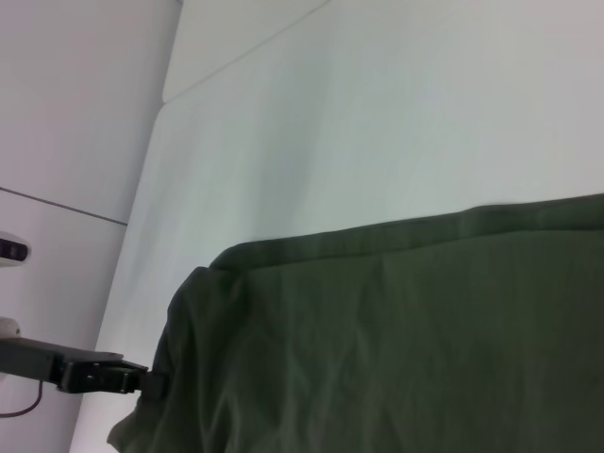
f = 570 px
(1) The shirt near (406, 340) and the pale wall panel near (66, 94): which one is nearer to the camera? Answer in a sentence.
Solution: Looking at the shirt near (406, 340) and the pale wall panel near (66, 94), what sits nearer the lens is the shirt.
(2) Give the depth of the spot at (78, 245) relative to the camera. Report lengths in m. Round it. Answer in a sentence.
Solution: From the lens, the spot at (78, 245) is about 0.90 metres away.
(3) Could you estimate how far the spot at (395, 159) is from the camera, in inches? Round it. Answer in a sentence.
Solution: From the viewpoint of this photo, the spot at (395, 159) is 16 inches away.
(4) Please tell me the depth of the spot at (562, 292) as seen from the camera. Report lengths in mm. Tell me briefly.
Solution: The spot at (562, 292) is at a depth of 278 millimetres.
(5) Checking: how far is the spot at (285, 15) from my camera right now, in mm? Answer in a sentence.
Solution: The distance from the camera to the spot at (285, 15) is 627 millimetres.
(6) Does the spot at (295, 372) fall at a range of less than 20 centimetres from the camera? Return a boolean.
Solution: false
